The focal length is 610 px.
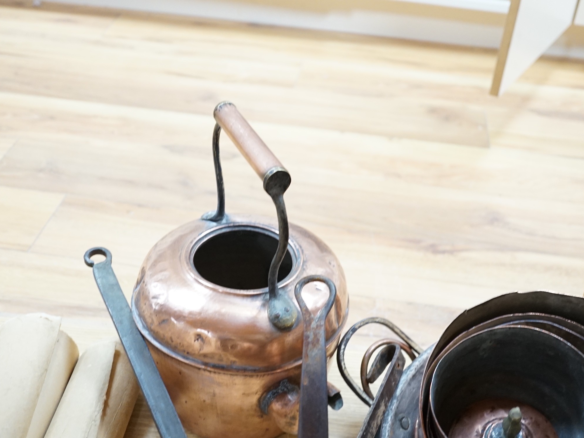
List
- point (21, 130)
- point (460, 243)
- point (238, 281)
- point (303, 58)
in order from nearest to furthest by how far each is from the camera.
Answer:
point (238, 281) < point (460, 243) < point (21, 130) < point (303, 58)

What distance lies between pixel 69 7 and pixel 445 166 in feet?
3.95

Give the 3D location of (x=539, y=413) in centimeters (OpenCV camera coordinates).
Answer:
(22, 17, 54)

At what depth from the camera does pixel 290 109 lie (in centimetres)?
138

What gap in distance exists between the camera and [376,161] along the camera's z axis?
1.24 meters

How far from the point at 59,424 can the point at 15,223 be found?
52 centimetres

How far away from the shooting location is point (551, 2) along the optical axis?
4.47 ft

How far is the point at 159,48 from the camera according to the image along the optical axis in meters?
1.58

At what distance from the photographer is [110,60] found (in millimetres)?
1515

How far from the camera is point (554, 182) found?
1.21m

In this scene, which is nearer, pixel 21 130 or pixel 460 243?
pixel 460 243

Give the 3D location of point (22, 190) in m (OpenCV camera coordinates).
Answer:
(-0.48, -0.05, 1.09)

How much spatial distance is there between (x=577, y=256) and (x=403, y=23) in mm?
946

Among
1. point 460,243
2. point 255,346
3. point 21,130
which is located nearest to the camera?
point 255,346

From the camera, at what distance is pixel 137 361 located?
57 cm

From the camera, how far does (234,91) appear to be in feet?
4.68

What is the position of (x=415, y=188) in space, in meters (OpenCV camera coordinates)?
(0.24, -0.06, 1.18)

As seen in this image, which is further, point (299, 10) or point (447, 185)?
point (299, 10)

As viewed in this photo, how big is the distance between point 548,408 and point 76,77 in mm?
1267

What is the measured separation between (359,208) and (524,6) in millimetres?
527

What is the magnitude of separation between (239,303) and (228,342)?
36 mm

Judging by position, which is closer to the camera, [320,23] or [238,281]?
[238,281]

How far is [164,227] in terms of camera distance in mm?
1046
